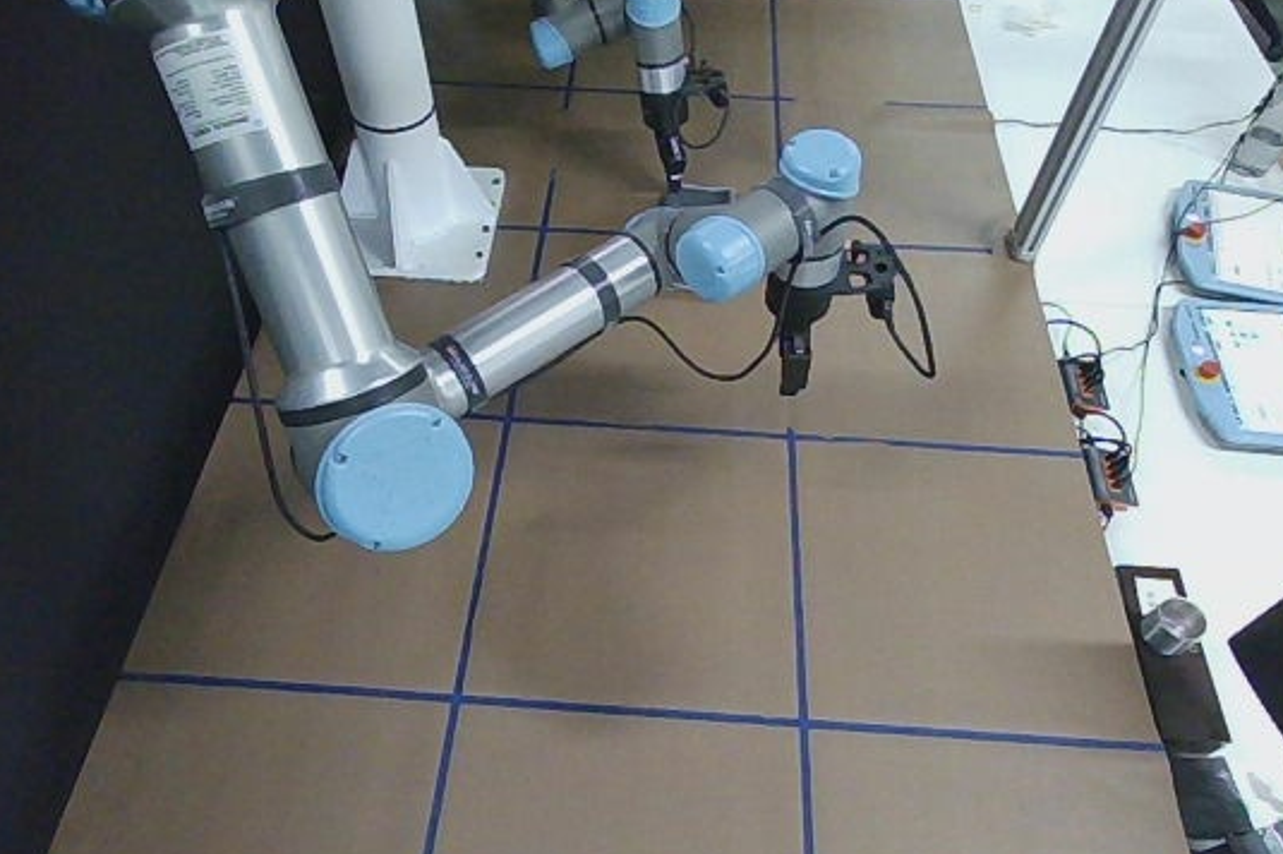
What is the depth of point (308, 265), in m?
0.616
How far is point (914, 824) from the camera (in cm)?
94.6
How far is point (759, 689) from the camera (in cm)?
103.0
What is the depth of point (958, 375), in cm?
130.2
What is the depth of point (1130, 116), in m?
1.850
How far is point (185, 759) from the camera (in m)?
0.981
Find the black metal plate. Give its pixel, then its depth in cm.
(1188, 708), 105.5 cm
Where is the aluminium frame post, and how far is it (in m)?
(1118, 61), 1.142 m
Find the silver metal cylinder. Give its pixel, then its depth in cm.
(1176, 624), 109.4 cm
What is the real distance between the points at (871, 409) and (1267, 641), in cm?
53.3
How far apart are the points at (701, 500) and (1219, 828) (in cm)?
71.2
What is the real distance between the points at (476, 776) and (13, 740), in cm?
53.0
